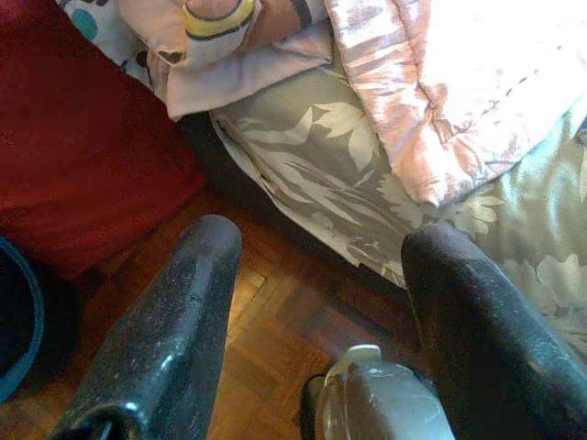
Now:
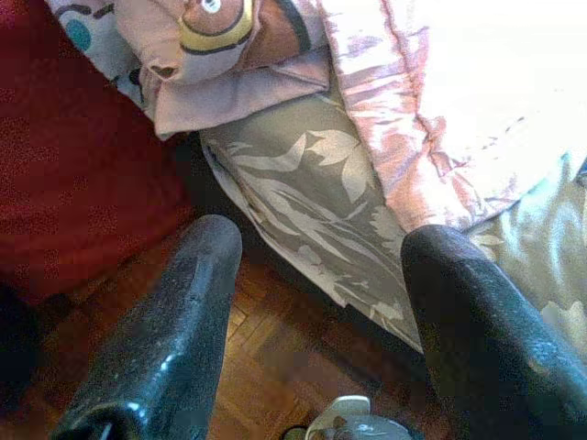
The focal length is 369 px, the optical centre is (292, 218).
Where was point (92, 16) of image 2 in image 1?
[95, 3]
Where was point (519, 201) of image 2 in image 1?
[519, 162]
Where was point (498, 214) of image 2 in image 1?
[498, 176]
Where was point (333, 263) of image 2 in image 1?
[345, 227]
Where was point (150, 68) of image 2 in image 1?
[158, 53]
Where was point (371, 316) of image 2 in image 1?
[383, 273]
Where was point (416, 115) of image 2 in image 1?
[418, 84]
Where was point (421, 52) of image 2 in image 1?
[421, 19]
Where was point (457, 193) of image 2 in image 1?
[458, 159]
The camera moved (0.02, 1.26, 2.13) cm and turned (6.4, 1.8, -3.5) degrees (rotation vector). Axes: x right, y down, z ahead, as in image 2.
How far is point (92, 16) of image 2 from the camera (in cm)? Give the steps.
Match in image 1: (95, 3)
Lens distortion: small
Without the rotation = (95, 3) rotated by (-6.4, -1.8, 3.5) degrees = (104, 41)
Disparity in y = 41 − 16 = 25 px
Pixels from centre = 41 − 218 = -177 px
Depth = (focal length × move down − pixels from centre × move ahead) / disparity = (369 × 1.26 − (-177) × 2.13) / 25 = (464.94 − (-377.01)) / 25 = 841.95 / 25 = 33.7 cm
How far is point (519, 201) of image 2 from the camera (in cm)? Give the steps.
Match in image 1: (519, 162)
Lens distortion: small
Without the rotation = (519, 162) rotated by (-6.4, -1.8, 3.5) degrees = (503, 217)
Disparity in x = 503 − 519 = -16 px
Pixels from centre = 503 − 292 = 211 px
Depth = (focal length × move right − pixels from centre × move ahead) / disparity = (369 × 0.02 − 211 × 2.13) / (-16) = (7.38 − 449.43) / (-16) = -442.05 / (-16) = 27.6 cm
